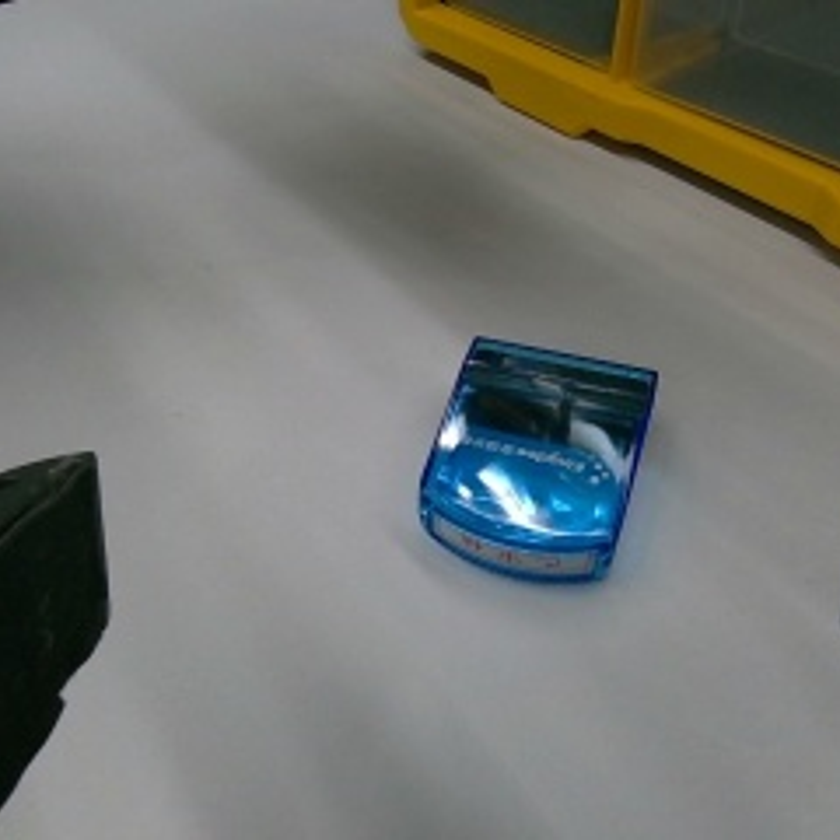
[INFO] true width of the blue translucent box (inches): 2
